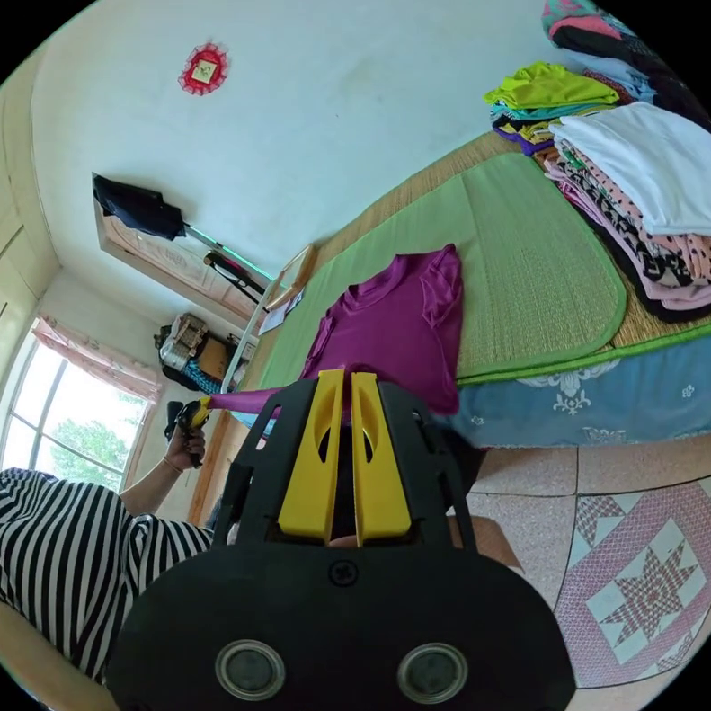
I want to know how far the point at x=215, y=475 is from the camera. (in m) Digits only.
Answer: 3.437
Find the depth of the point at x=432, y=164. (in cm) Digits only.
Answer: 116.0
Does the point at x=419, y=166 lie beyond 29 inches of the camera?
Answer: Yes.
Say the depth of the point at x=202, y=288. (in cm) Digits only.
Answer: 271.3
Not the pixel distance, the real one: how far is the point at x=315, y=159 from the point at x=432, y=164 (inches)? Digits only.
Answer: 26.1
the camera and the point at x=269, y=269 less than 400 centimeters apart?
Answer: Yes.
